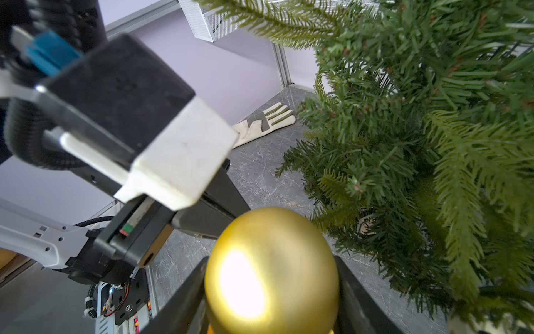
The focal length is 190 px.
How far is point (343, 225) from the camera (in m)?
0.176
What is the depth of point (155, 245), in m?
0.107
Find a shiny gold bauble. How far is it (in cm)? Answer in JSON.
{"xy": [271, 282], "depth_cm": 6.4}
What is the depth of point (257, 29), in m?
0.117
